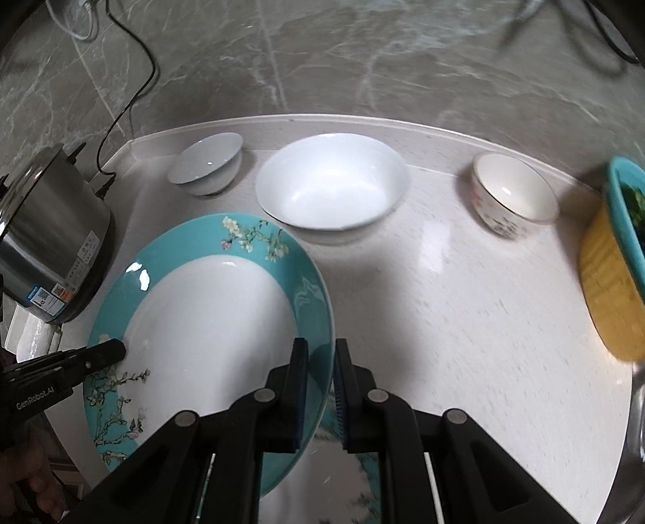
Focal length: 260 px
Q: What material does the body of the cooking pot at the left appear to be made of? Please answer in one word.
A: Metal
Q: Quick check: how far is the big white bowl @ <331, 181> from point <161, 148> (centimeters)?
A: 41.7 cm
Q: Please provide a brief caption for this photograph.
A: Gripper holding a plate near bowls
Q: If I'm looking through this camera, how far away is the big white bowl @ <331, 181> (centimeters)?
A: 34.4 cm
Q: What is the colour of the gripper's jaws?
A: The gripper's jaws are black.
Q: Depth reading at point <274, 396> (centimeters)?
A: 7.2 cm
